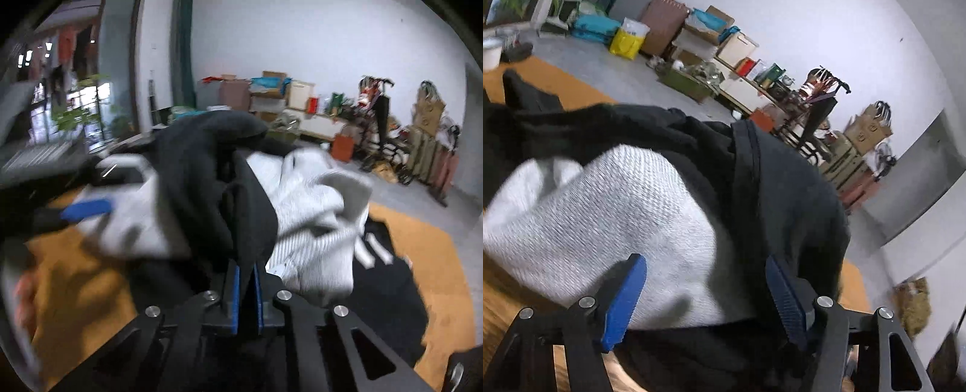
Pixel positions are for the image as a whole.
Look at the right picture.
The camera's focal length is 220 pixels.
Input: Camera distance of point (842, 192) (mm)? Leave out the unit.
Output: 2524
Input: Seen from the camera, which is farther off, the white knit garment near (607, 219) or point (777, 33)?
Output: point (777, 33)
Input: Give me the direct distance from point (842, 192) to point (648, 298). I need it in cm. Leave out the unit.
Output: 284.5
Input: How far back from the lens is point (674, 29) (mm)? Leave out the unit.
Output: 1669
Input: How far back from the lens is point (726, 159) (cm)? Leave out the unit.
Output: 15.1
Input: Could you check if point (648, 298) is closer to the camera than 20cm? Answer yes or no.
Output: yes
